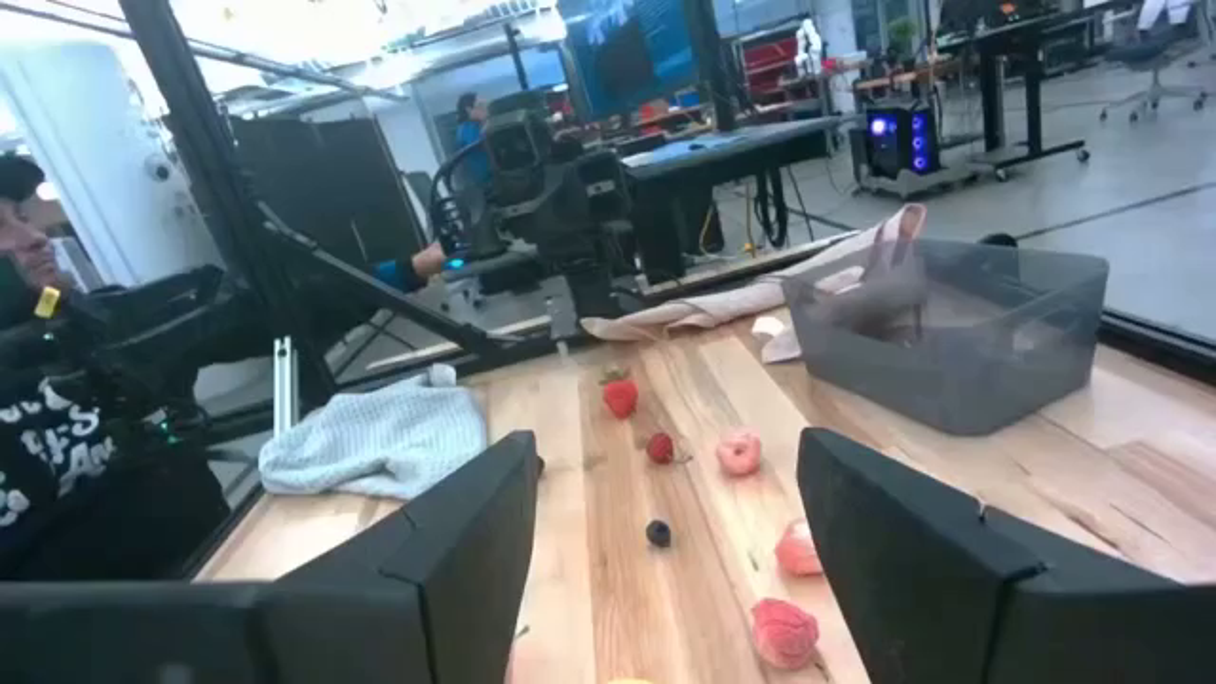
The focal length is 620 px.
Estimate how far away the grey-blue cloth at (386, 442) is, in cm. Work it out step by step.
Actual size ≈ 20.4 cm
Edges: (263, 479), (478, 415)
Apparent size = sqrt((478 - 263)^2 + (479 - 415)^2) = 224 px
Distance from the camera = focal length * actual size / apparent size = 620 * 20.4 / 224 = 56.5 cm
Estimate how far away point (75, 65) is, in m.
3.426
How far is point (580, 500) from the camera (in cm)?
44.5
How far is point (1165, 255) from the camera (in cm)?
254.8
